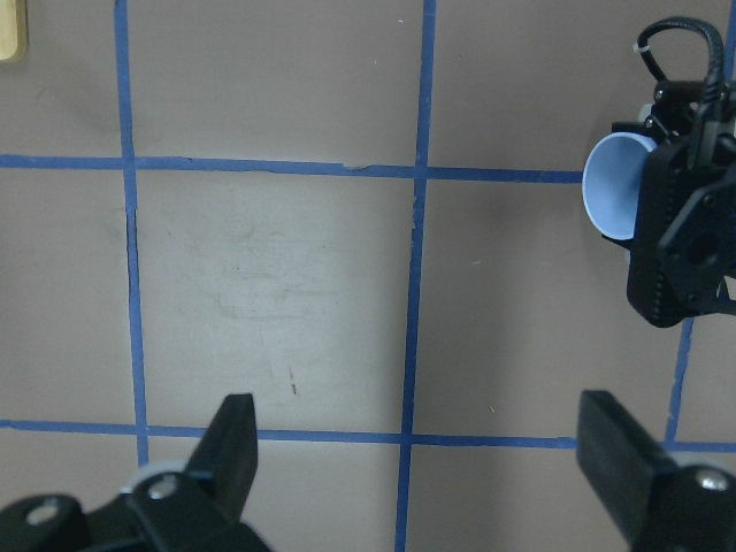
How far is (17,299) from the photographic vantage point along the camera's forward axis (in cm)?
45.9

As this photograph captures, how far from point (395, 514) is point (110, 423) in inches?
10.68

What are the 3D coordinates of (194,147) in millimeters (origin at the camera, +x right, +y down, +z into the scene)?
(-148, -103, 435)

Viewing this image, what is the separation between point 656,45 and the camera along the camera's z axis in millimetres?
422

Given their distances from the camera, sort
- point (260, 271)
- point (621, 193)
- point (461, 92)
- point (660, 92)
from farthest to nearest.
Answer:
point (260, 271)
point (461, 92)
point (621, 193)
point (660, 92)

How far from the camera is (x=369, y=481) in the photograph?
0.494 meters

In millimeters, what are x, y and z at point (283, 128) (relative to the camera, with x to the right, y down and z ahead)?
(-75, -118, 433)

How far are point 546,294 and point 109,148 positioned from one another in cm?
38.2

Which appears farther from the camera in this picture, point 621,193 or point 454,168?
point 454,168

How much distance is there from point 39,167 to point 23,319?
0.433 feet

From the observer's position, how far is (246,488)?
13.5 centimetres

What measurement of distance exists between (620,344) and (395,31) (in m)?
0.324

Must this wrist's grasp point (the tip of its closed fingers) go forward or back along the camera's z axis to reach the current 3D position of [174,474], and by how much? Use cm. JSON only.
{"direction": "back", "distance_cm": 5.3}

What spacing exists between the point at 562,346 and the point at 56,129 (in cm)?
45.9

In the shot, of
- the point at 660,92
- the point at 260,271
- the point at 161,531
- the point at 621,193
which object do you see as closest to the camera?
the point at 161,531

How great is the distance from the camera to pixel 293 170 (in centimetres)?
43.9

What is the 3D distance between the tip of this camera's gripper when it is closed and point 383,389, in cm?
32.3

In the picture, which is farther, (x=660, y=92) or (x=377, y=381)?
(x=377, y=381)

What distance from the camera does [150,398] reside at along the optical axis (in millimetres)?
477

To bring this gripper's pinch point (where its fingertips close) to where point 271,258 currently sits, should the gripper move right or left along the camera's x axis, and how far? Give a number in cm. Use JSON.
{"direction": "left", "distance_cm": 10.0}

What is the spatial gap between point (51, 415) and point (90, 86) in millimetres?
288

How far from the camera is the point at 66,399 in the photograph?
47.7 cm

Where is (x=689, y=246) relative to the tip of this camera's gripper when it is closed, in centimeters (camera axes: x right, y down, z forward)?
(13.6, -5.2, 9.5)

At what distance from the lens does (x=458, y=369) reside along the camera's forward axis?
473mm

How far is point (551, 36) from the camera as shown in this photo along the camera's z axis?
420 mm

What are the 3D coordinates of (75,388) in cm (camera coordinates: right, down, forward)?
(-26.7, 10.1, 47.5)
